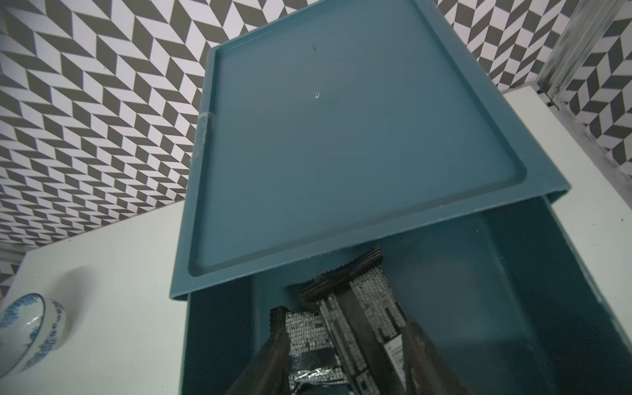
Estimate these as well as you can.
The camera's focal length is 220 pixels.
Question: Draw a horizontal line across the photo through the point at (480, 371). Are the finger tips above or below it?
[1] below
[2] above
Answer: [2] above

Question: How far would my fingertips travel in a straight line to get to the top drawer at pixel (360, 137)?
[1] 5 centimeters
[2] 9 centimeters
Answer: [2] 9 centimeters

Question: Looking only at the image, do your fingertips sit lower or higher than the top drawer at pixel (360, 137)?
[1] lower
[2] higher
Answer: [1] lower

